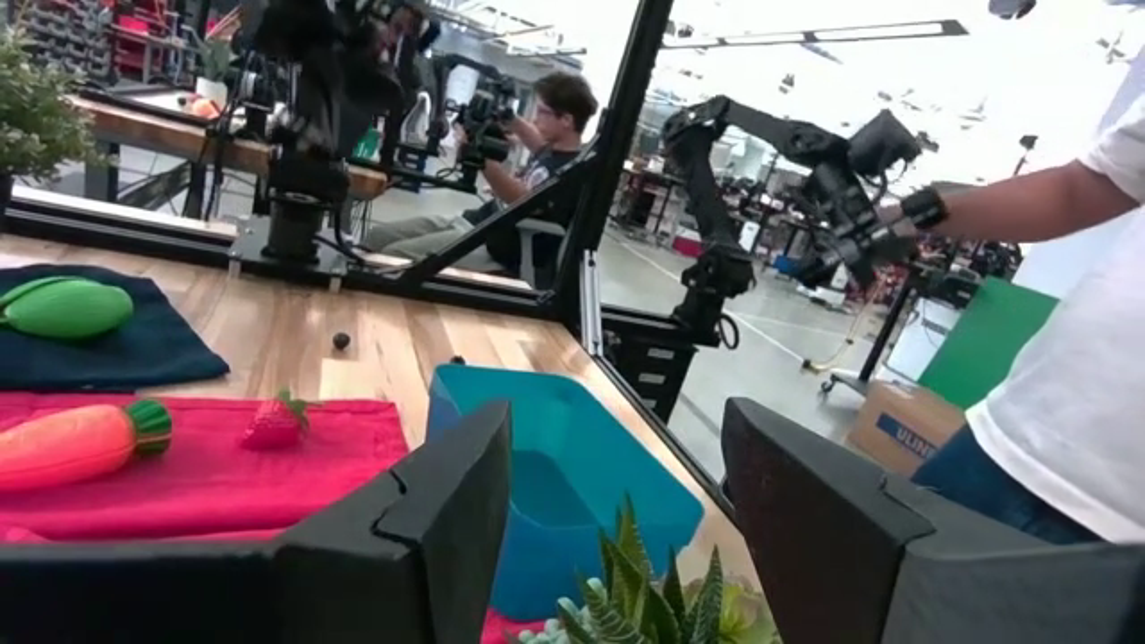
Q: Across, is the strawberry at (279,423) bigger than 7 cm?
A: No.
